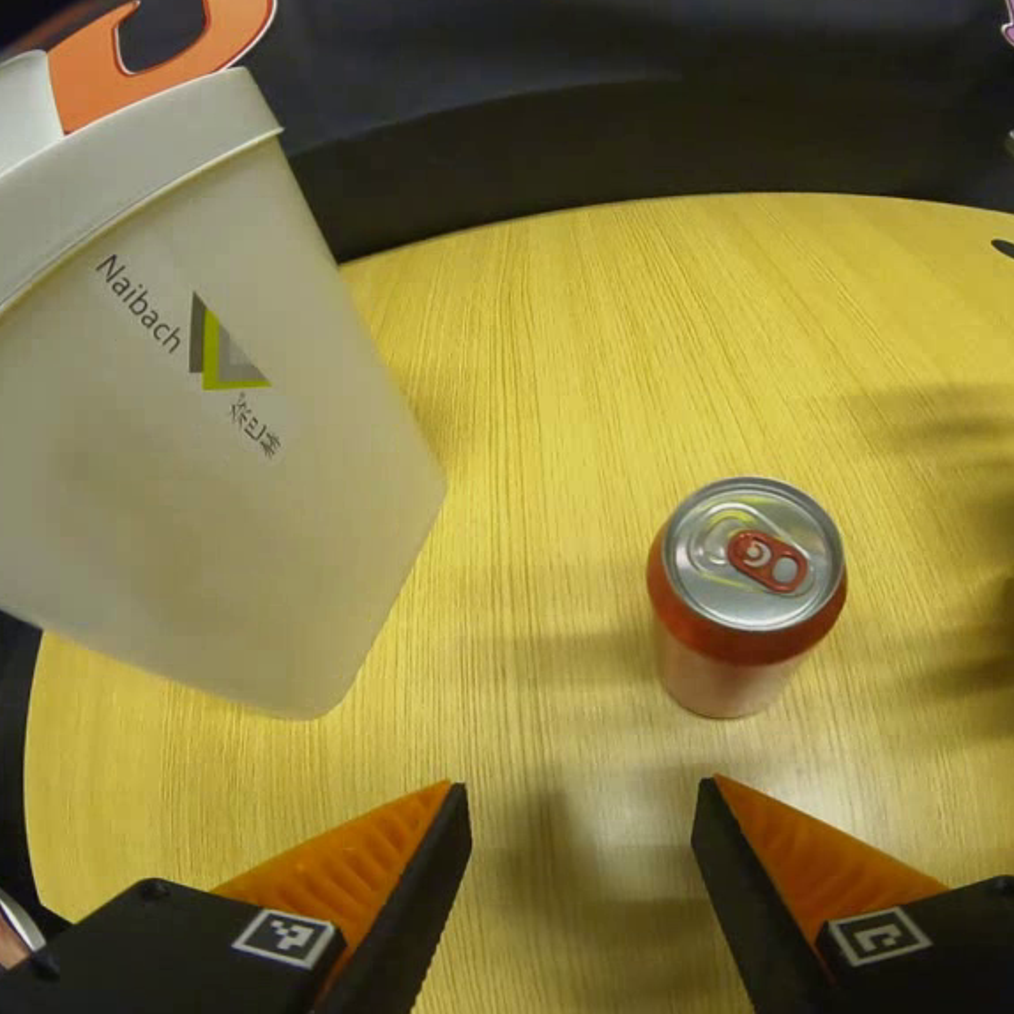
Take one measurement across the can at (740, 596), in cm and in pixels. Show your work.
Actual span ≈ 5.3 cm
Opposite edges: (653, 608), (844, 582)
Apparent span = √((844 − 653)² + (608 − 582)²) = 193 px
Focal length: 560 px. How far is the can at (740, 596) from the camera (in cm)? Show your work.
Depth = focal length × actual span ÷ apparent span = 560 × 5.3 ÷ 193 = 15.4 cm
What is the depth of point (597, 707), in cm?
24.4
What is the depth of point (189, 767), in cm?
24.4
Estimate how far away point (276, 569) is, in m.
0.198
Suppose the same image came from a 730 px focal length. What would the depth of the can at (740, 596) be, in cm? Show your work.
Depth = focal length × actual span ÷ apparent span = 730 × 5.3 ÷ 193 = 20.0 cm
